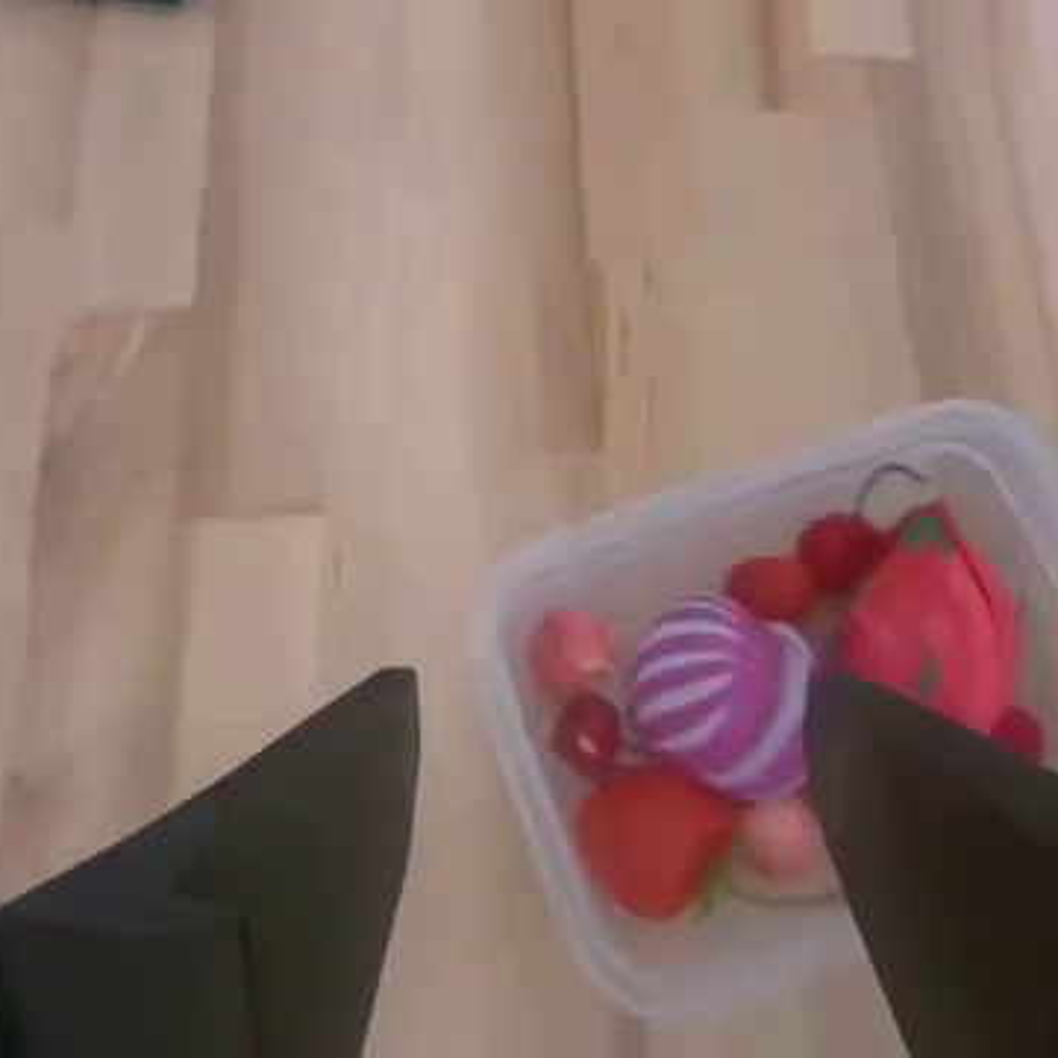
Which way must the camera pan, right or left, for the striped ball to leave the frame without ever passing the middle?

left

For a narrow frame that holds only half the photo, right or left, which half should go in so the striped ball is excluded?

left

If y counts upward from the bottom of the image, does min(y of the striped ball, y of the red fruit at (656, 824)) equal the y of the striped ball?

no

